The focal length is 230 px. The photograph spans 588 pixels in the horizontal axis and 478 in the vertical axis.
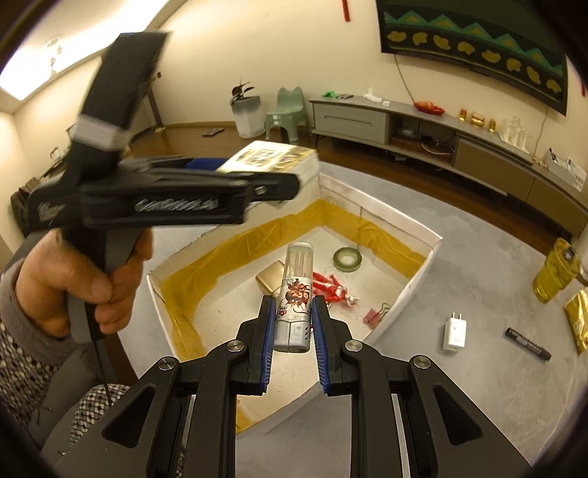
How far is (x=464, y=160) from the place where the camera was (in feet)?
3.364

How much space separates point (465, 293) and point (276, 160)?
36.3 centimetres

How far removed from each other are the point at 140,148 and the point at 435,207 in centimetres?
459.6

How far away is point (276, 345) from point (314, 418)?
197 mm

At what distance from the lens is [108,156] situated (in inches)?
2.98

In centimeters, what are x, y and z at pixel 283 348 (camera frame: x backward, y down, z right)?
(-10.8, 5.4, -0.4)

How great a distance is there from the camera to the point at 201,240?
0.939 feet

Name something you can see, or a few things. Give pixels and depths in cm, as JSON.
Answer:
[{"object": "box", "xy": [423, 272], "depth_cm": 21.2}]

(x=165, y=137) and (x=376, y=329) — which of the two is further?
(x=165, y=137)

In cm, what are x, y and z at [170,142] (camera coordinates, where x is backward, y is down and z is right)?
(-294.8, -157.9, -189.5)

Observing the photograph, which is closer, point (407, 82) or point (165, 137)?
point (407, 82)

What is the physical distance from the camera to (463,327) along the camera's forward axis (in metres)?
0.236

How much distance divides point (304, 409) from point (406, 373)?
0.736 feet

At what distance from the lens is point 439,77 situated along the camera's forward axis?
1.003 m

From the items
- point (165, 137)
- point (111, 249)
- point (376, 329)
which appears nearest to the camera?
point (111, 249)

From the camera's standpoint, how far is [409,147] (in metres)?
1.305

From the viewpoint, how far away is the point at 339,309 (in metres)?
0.319

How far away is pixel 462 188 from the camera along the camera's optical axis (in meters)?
1.222
